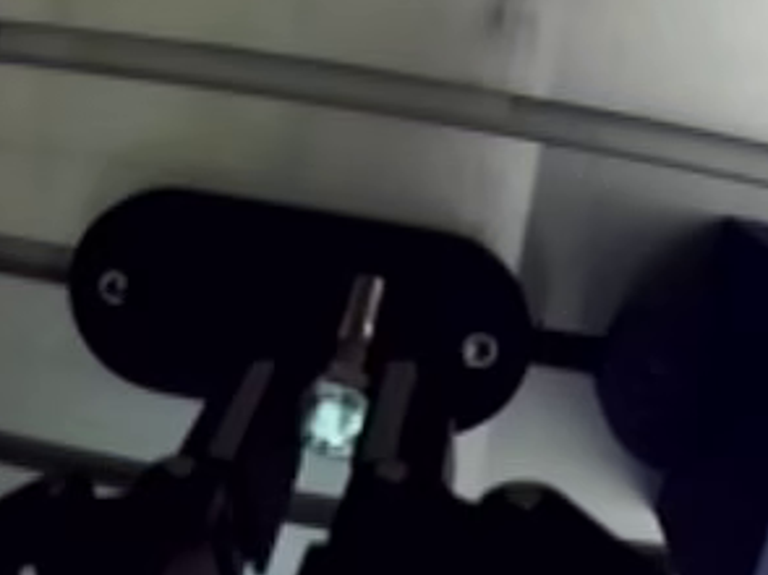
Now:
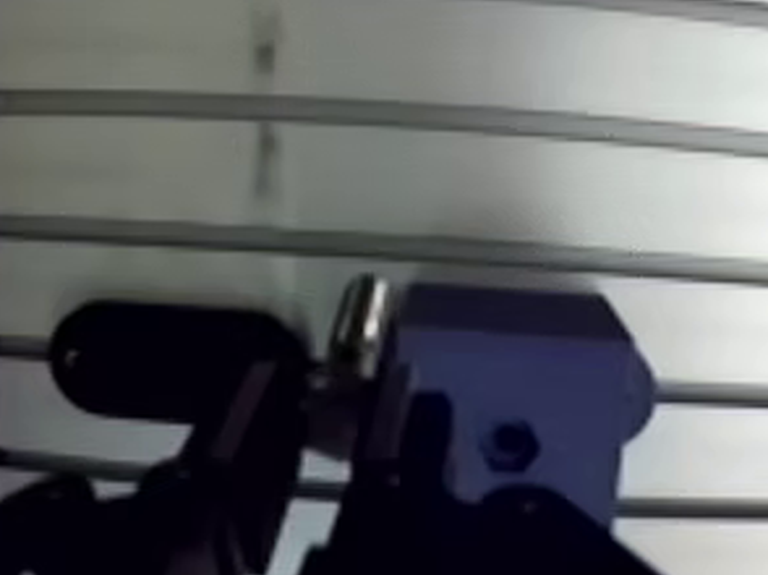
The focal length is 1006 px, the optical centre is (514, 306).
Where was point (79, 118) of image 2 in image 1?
out of view
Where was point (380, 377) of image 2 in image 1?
moved
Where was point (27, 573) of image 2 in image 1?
on the gripper
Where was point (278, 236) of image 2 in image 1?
[500, 111]
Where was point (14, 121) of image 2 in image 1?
out of view
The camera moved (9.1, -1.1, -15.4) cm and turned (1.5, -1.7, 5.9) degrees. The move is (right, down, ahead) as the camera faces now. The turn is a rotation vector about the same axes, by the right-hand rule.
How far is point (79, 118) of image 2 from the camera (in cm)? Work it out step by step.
Same point in image 1: out of view, so can't triangulate
Depth by eye ≈ 35.7 cm
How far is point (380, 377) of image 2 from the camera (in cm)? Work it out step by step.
Same point in image 1: it moved, so can't triangulate
Depth by eye ≈ 16.8 cm
